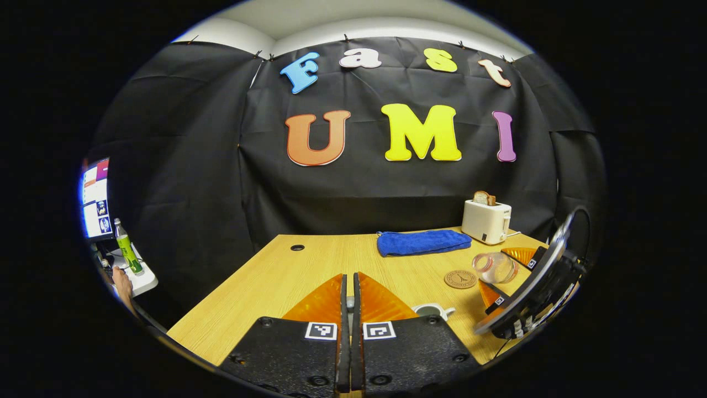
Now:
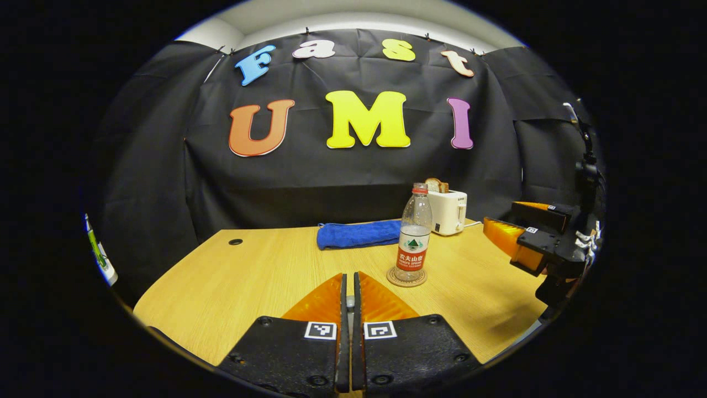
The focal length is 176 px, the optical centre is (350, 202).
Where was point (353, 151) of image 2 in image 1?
[409, 164]
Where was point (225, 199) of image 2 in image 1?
[283, 205]
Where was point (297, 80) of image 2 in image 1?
[350, 91]
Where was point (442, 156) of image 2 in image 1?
[488, 169]
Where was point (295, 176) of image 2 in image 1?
[356, 186]
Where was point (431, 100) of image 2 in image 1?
[478, 113]
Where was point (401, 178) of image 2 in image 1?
[453, 191]
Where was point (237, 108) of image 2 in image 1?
[292, 117]
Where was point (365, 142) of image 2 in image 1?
[421, 156]
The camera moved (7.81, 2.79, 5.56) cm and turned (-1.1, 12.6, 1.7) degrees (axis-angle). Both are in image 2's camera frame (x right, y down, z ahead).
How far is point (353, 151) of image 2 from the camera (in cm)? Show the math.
Match in image 1: (409, 164)
Lens distortion: too large to triangulate
Estimated depth: about 66.9 cm
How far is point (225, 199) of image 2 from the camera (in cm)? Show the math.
Match in image 1: (283, 205)
Lens distortion: too large to triangulate
Estimated depth: about 63.3 cm
